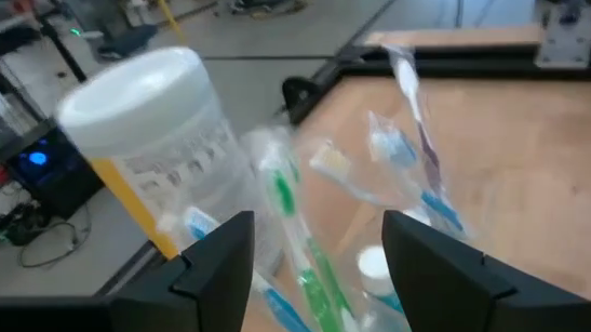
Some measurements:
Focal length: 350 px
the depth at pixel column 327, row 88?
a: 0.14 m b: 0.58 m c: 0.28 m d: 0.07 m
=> b: 0.58 m
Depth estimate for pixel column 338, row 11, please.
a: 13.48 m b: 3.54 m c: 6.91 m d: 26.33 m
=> b: 3.54 m
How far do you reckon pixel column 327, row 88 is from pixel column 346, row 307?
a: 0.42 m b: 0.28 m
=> a: 0.42 m
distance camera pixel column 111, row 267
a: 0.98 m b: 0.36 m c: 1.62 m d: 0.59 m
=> c: 1.62 m
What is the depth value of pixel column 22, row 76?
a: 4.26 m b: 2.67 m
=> b: 2.67 m
